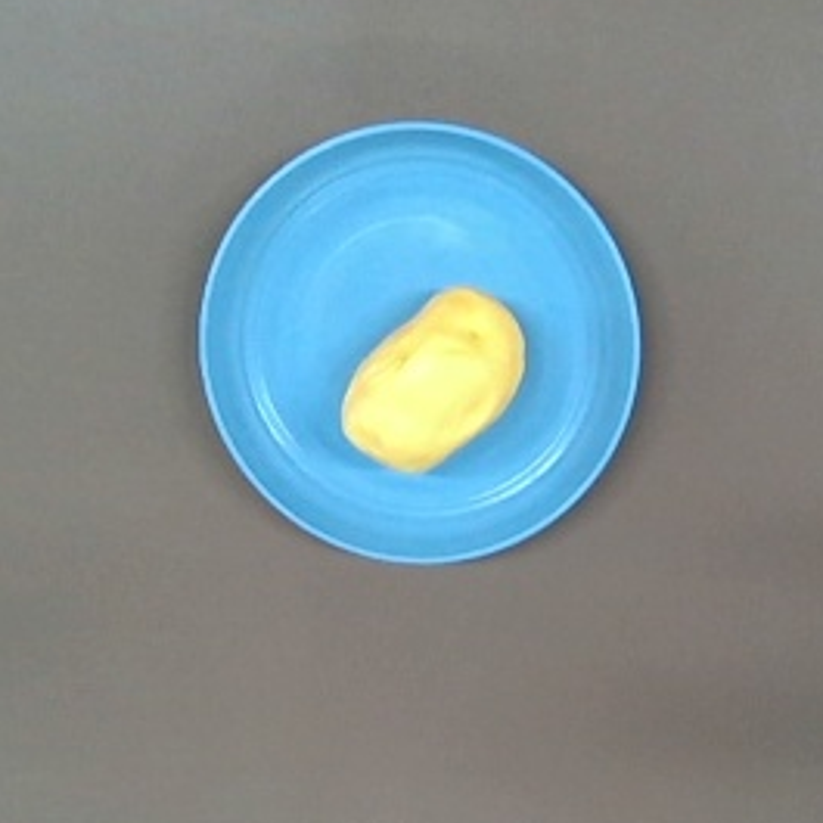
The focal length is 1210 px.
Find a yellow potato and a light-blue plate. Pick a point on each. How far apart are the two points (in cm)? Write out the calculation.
Yellow potato: at (442, 377), depth ≈ 51.7 cm
Light-blue plate: at (392, 212), depth ≈ 54.5 cm
Gap across the image ≈ 8.2 cm
Depth gap = 54.5 - 51.7 = 2.8 cm
Straight-line distance = sqrt(gap across the image^2 + depth gap^2) = sqrt(8.2^2 + 2.8^2) = 8.7 cm
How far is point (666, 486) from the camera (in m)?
0.582
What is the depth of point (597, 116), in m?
0.535
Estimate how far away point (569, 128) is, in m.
0.536
